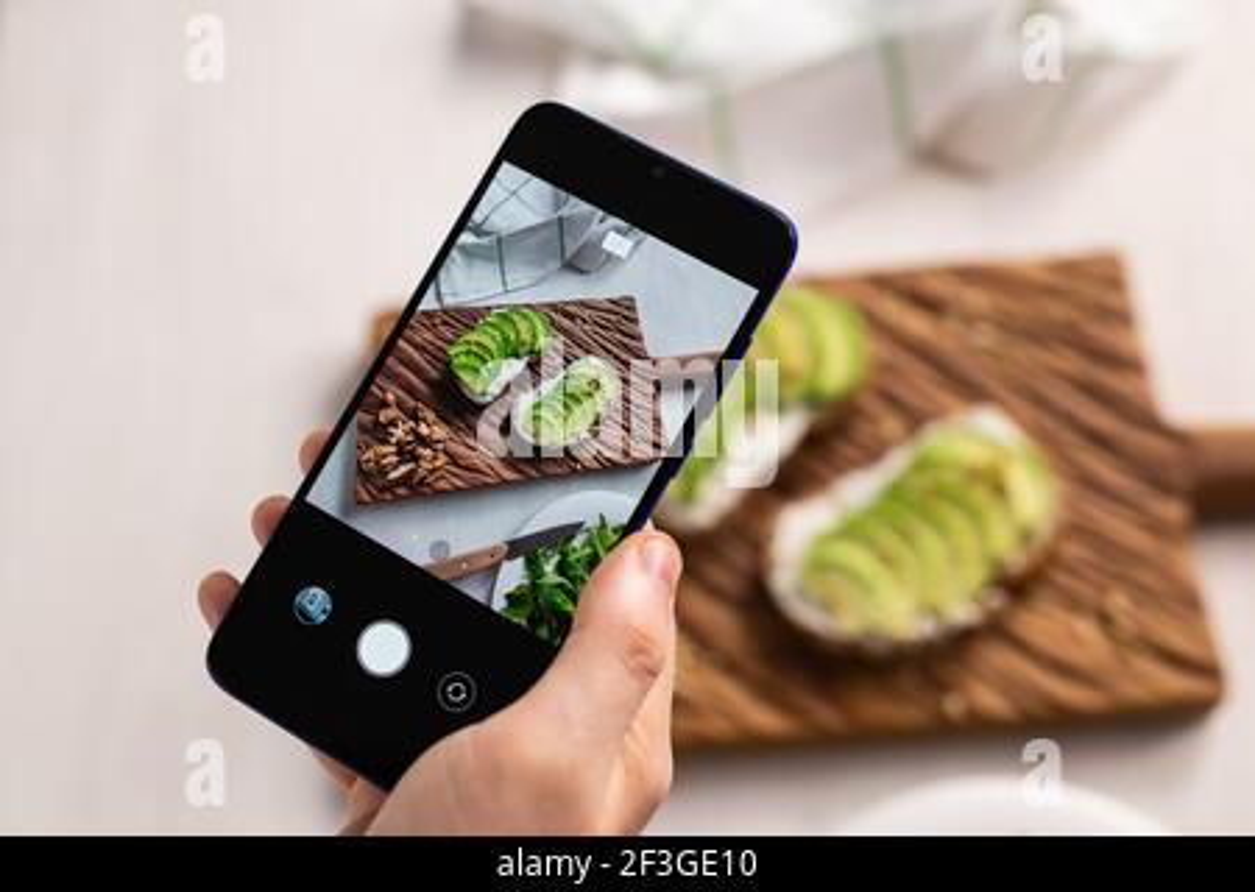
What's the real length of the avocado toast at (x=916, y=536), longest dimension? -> Roughly 11.0 centimetres
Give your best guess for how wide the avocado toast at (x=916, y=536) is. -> Roughly 6.6 centimetres
